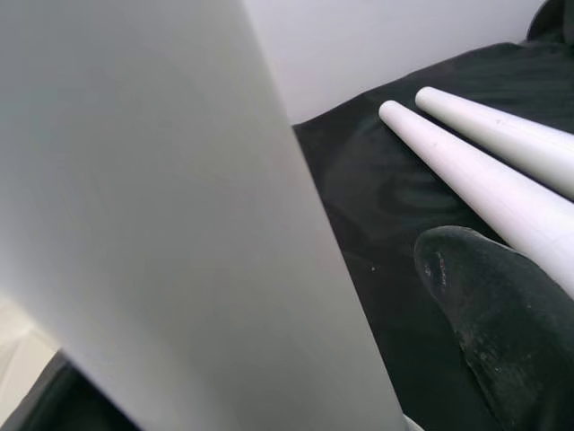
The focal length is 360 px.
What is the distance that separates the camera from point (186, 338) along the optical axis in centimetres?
6.4

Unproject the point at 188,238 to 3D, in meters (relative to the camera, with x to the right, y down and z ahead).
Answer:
(-0.017, 0.005, 0.064)

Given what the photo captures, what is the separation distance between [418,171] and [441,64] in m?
0.245

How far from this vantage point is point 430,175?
30.0 cm

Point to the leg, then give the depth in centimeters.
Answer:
[162, 198], 6.1 centimeters

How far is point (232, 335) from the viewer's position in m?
0.067

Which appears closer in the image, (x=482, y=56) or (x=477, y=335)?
(x=477, y=335)

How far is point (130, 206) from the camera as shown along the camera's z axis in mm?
60

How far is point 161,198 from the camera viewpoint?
0.061 metres

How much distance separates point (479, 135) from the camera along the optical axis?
0.917 feet

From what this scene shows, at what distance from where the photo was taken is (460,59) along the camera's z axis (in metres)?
0.463

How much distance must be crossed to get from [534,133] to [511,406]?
0.777 ft

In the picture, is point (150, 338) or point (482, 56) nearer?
point (150, 338)

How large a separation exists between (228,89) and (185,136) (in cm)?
1.0

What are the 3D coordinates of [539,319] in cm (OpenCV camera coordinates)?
(4.2, 1.8, 6.0)

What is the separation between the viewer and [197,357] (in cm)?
6.5

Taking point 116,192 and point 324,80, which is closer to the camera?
point 116,192
